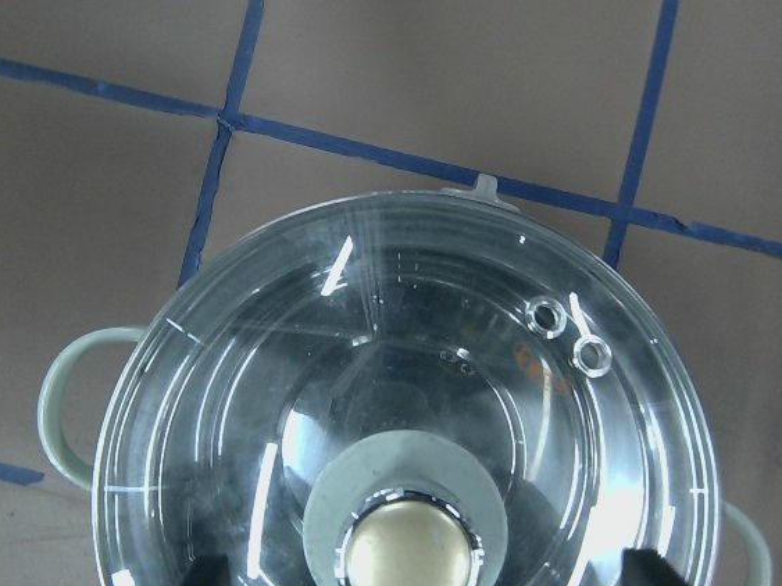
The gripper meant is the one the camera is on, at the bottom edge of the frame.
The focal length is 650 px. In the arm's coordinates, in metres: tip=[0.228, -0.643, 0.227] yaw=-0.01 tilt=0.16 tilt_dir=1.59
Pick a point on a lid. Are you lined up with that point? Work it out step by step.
Lid: pixel (363, 445)
Going straight down, the gripper lands at: (415, 534)
Offset right in the picture ~ -0.015 m
Offset up in the picture ~ 0.023 m
Picture right, in the arm's axes = (cos(yaw), sin(yaw)) = (cos(-0.01), sin(-0.01)) = (1.000, -0.010)
Picture up, in the arm's axes = (-sin(yaw), cos(yaw)) = (0.010, 1.000)
Move = offset right * picture right + offset up * picture up = -0.015 * (1.000, -0.010) + 0.023 * (0.010, 1.000) = (-0.015, 0.023) m
Goal = tip + move = (0.228, -0.643) + (-0.015, 0.023) = (0.213, -0.620) m
Distance to move = sqrt((-0.015)**2 + 0.023**2) = 0.027 m
Lined up (within 0.02 m)? 0.027 >= 0.02, so no
